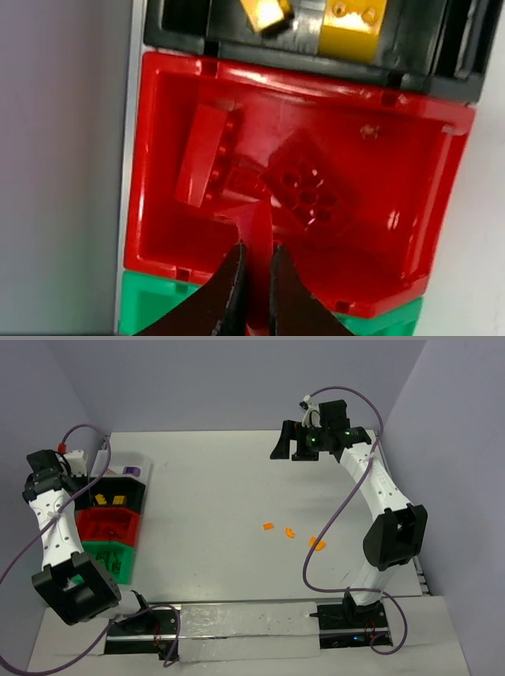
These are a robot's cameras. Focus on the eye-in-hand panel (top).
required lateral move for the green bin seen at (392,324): Right
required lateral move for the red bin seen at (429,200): Right
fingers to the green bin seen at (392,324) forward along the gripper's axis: 4 centimeters
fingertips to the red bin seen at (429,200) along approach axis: 9 centimeters
